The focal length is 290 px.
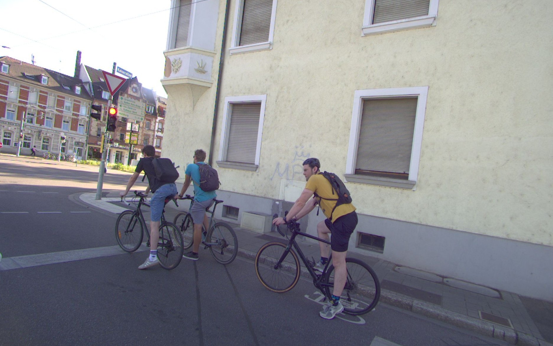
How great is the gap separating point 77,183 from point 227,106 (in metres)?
10.6

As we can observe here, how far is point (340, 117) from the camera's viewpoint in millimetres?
7018

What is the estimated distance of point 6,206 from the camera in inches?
287

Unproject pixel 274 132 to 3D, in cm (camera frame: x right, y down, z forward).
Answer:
(-6, -106, 795)

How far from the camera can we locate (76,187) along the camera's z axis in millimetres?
13056

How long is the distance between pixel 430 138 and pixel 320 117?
2507 millimetres

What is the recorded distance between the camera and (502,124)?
543 cm

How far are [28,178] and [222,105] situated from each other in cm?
1184

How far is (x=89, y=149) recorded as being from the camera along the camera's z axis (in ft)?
182

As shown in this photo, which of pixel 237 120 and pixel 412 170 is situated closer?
pixel 412 170

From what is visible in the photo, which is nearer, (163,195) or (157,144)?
(163,195)

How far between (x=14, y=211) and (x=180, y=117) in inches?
199

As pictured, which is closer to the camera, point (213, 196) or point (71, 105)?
point (213, 196)

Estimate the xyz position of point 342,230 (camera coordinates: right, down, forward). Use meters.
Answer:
(0.80, 0.66, 3.49)

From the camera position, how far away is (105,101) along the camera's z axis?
56689mm

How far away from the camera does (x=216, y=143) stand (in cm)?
905

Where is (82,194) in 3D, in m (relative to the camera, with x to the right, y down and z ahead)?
(-7.45, 0.79, 11.14)

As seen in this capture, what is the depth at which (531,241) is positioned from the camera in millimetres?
5074

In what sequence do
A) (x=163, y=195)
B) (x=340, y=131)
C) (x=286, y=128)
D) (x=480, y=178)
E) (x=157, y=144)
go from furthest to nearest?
1. (x=157, y=144)
2. (x=286, y=128)
3. (x=340, y=131)
4. (x=480, y=178)
5. (x=163, y=195)

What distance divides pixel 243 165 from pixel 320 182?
484 centimetres

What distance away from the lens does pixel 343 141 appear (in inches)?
273

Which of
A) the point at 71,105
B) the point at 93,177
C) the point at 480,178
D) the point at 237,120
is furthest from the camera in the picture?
the point at 71,105

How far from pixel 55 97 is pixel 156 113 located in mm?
19691
